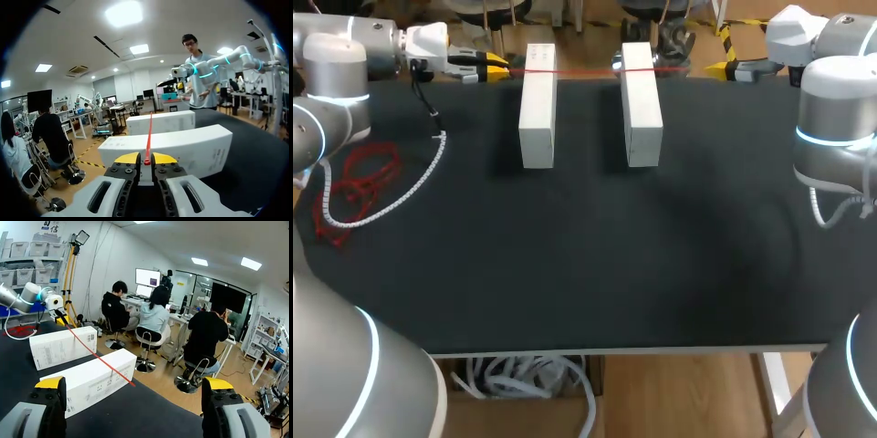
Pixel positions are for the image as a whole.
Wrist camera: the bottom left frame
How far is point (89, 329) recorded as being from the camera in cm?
45.5

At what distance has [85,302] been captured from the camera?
245.9 centimetres

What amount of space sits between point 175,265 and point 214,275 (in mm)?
1969

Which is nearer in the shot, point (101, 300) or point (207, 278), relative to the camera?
point (101, 300)

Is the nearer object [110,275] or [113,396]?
[113,396]

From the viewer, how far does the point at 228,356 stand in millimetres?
2671

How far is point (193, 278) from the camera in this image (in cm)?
504.1

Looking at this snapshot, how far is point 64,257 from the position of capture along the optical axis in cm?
137.6

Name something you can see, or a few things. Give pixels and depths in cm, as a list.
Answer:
- boxes [94, 379]: 24.0 cm

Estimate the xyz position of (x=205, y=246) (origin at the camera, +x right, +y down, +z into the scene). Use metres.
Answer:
(1.692, -2.194, 2.391)

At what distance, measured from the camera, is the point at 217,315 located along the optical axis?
3.824ft

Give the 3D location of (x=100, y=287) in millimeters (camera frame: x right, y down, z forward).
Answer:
(-1040, -1014, 2643)

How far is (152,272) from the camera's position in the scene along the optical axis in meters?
2.264

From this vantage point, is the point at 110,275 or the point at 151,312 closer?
the point at 151,312

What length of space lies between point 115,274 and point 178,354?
243.5 cm

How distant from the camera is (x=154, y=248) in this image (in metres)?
3.684

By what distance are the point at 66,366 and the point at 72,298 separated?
7.522ft

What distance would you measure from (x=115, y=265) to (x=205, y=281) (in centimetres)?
425.4
